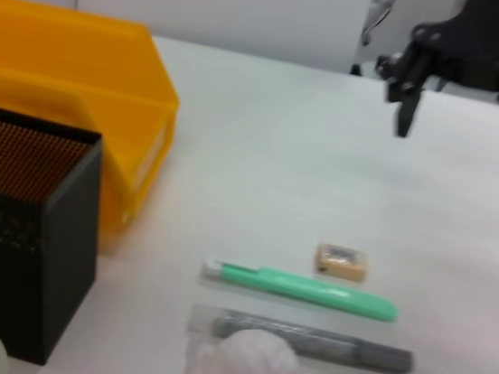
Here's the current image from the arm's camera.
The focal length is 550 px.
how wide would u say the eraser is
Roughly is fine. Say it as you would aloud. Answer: two centimetres
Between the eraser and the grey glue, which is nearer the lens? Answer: the grey glue
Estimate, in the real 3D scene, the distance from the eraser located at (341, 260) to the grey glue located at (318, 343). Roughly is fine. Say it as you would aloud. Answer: eight centimetres
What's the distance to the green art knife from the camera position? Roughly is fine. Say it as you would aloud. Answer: thirty-six centimetres
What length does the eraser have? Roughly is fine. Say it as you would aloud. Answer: four centimetres
